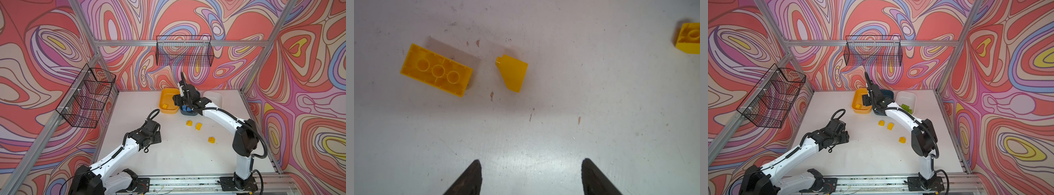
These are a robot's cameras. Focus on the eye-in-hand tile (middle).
Question: how much do i slide the jaws over and up or down so they're lined up on the long yellow brick @ (436,70)
Answer: 9.8 cm to the left, 3.8 cm up

Question: What's the horizontal offset of the sloped yellow brick @ (512,72) from the tool tip in this view?
Answer: 1.7 cm to the left

Question: Tell me whether the jaws would still fall short of the long yellow brick @ (436,70) once pushed 5 cm along their axis. Return a boolean.
Answer: True

Question: Along the gripper frame's vertical axis, how far is the sloped yellow brick @ (512,72) from where the gripper points?
Answer: 3.6 cm up

